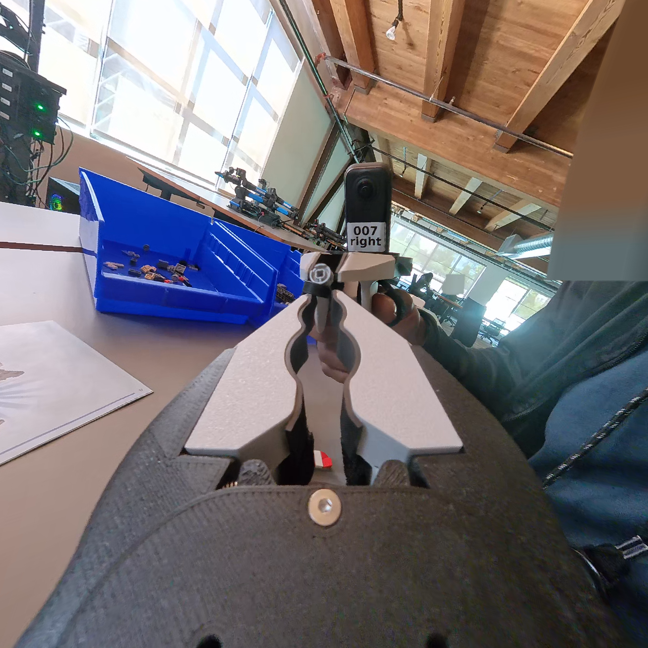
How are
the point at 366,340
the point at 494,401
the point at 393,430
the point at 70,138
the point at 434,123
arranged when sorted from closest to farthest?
the point at 393,430 < the point at 366,340 < the point at 494,401 < the point at 70,138 < the point at 434,123

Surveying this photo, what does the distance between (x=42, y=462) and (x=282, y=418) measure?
0.188m

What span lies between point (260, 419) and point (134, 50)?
3.414 metres

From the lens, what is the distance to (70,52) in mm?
1890

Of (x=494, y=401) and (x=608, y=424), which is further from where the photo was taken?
(x=494, y=401)

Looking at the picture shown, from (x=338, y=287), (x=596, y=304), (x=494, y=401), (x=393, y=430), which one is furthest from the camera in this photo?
(x=494, y=401)

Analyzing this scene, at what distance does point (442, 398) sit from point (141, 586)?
7.3cm

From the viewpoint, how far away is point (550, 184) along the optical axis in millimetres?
3947

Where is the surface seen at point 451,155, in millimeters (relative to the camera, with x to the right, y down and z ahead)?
(2005, -2666, 4290)

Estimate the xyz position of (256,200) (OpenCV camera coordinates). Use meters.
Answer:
(-0.582, -1.059, 2.340)

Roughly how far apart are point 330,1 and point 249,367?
15.549 ft

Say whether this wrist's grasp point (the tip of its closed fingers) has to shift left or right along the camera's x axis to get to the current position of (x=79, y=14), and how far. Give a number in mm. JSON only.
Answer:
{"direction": "left", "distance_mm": 1652}

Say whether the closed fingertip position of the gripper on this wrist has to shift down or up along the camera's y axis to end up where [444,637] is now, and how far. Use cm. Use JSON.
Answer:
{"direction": "down", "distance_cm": 5.9}

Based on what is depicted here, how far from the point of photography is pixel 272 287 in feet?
1.369

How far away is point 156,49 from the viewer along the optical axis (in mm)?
2301

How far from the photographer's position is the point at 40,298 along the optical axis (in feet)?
0.919

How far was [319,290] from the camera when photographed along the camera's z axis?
0.454 ft

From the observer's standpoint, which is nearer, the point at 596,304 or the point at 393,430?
the point at 393,430

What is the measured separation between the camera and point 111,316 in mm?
307

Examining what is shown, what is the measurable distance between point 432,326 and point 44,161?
2.878 metres

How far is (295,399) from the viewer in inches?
3.01

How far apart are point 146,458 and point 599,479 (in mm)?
294

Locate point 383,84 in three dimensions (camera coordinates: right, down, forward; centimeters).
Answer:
(96.8, -391.2, 444.2)

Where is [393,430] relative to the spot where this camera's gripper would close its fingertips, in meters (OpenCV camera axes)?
(0.017, 0.043, -0.085)

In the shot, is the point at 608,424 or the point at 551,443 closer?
the point at 608,424

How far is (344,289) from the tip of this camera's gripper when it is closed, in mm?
39

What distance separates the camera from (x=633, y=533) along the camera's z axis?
0.169 m
